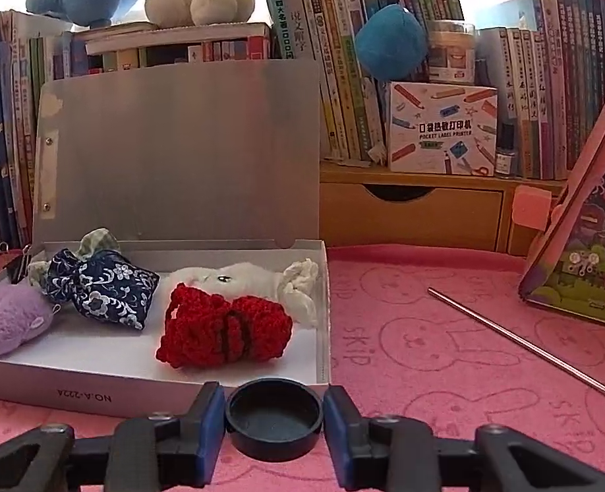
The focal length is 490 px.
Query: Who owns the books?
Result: I can't tell from the photo who owns them.
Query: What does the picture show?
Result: A gripper holds a round black object over a pink cloth, near an open box of soft items, with a shelf of books behind.
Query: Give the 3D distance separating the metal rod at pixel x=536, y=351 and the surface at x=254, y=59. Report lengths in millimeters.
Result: 380 millimeters
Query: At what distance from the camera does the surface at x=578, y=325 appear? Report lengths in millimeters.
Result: 386 millimeters
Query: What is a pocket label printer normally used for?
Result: It is used for printing small labels.
